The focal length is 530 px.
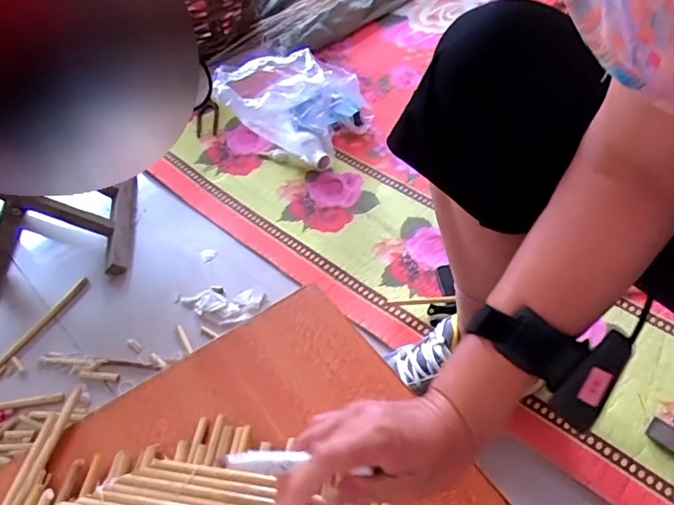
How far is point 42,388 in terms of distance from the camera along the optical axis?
75.3cm

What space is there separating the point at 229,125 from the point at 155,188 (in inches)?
8.72

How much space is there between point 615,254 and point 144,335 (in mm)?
684

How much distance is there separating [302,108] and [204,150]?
0.677 feet

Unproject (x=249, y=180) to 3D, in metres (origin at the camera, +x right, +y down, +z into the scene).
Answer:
(-0.165, -0.135, 1.000)

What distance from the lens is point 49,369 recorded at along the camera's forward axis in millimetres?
772

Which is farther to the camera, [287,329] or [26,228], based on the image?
[26,228]

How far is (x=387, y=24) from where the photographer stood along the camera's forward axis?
4.246 ft

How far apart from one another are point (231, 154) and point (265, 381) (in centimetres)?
63.2

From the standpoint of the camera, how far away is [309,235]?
894 millimetres

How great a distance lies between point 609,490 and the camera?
0.60 metres

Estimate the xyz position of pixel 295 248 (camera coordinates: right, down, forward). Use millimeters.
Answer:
(-68, -6, 880)

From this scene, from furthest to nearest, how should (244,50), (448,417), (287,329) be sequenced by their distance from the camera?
(244,50)
(287,329)
(448,417)

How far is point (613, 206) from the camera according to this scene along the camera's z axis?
0.33m

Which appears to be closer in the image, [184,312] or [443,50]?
[443,50]

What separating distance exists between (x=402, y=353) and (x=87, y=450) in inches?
15.01

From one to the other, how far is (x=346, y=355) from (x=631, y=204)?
11.00 inches

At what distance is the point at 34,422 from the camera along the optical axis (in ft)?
2.36

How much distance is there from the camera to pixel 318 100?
37.93 inches

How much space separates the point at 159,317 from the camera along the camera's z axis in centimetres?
83.2

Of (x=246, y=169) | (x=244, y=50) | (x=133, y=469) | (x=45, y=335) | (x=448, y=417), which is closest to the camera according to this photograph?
(x=448, y=417)

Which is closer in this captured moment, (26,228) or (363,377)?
(363,377)

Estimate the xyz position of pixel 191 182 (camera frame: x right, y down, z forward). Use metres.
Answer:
(-0.262, -0.127, 0.962)
